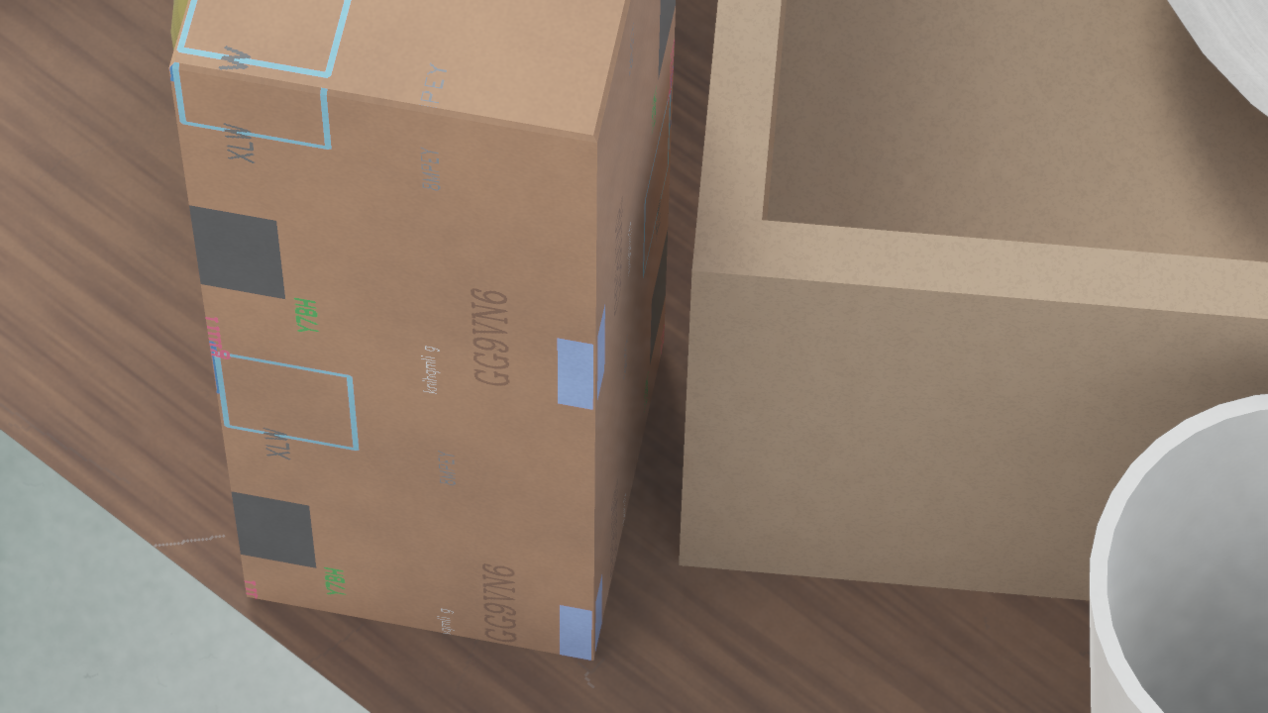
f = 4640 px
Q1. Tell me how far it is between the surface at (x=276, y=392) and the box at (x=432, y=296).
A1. They're about 5.5 cm apart.

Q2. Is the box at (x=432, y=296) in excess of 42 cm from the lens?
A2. Yes.

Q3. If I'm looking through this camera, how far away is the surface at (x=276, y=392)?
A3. The surface at (x=276, y=392) sits about 83.7 cm away.

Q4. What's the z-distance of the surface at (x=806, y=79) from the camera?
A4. The surface at (x=806, y=79) sits about 97.4 cm away.

